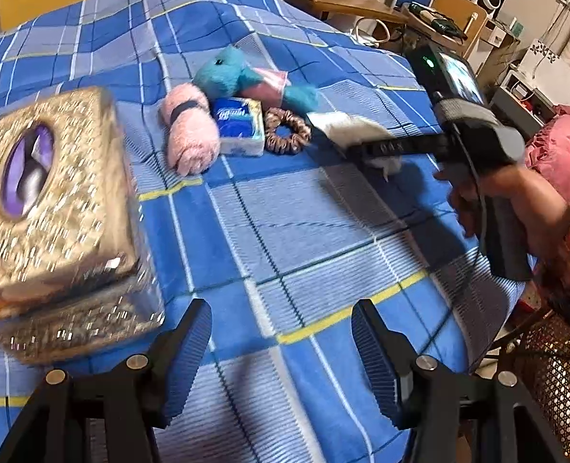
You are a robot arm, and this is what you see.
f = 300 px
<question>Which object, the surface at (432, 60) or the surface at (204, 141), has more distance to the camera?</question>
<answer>The surface at (204, 141)</answer>
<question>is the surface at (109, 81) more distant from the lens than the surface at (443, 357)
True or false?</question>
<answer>True</answer>
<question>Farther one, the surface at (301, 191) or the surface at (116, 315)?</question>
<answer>The surface at (301, 191)</answer>
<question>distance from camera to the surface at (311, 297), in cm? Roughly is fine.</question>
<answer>22 centimeters</answer>
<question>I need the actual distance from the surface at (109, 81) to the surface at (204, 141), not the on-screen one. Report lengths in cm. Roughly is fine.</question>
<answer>24 centimeters</answer>
